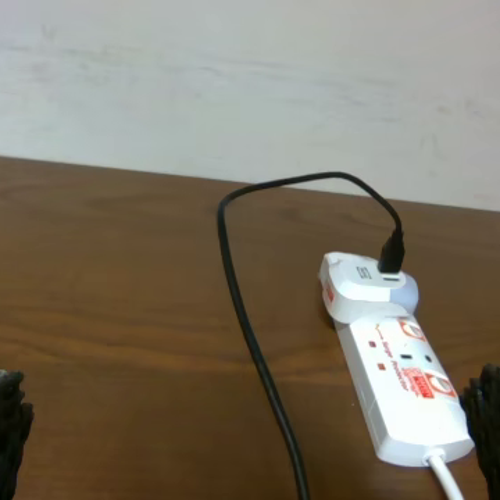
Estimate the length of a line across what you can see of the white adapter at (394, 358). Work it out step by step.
Real size ≈ 17.0 cm
Endpoints: (359, 256), (432, 467)
Size in the image = √((432 - 359)² + (467 - 256)²) = 223 px
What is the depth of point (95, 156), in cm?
59.8
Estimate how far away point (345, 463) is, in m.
0.269
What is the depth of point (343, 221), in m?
0.545
